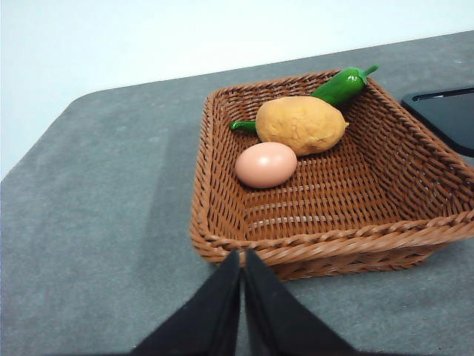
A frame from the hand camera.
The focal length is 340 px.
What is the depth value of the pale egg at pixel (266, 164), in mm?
310 mm
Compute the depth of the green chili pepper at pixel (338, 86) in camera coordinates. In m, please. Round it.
0.38 m
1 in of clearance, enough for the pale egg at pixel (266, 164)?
no
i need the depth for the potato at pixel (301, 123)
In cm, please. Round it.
33 cm
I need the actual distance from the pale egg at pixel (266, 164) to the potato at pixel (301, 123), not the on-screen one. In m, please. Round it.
0.06 m
